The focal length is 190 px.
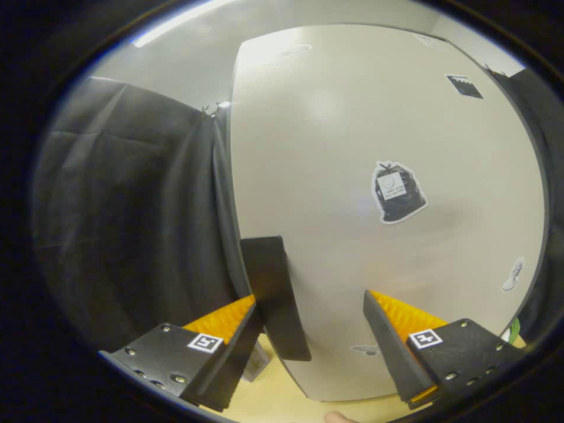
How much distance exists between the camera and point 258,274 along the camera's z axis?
0.426ft

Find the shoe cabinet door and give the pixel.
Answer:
(348,146)

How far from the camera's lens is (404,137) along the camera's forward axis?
0.138 metres

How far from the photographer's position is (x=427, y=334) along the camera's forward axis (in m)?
0.054

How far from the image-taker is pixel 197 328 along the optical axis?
0.089 meters

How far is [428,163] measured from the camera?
129 mm
